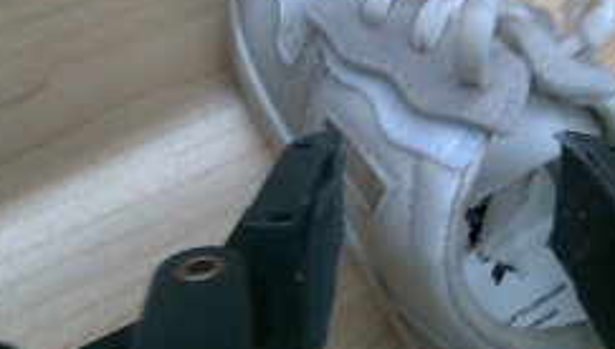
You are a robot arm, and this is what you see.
1. the depth at pixel (84, 97)? Report lengths in inches.
6.5
2. Is pixel (368, 317) more distant from the camera than 9 inches? Yes or no?
No.
3. Does pixel (494, 198) lie farther from the camera than pixel (482, 137)? Yes or no?
Yes.
4. What's the range from the camera to pixel (198, 56)? Report lengths in inches.
6.8
